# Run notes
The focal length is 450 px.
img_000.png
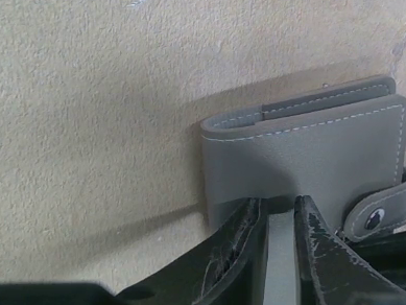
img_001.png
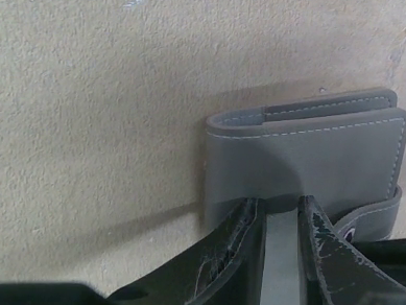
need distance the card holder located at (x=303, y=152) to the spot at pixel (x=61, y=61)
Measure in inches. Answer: 3.0
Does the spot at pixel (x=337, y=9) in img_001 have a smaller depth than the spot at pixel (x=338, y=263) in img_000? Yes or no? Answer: No.
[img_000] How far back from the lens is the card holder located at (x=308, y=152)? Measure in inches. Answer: 5.7
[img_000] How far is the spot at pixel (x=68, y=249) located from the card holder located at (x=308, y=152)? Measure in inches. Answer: 3.1
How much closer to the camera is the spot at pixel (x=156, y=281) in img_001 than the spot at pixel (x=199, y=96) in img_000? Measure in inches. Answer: 2.4
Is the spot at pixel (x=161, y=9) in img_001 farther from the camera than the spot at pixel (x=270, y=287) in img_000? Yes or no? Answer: No.
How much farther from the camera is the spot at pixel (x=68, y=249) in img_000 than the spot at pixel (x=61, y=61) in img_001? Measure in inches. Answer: 0.8
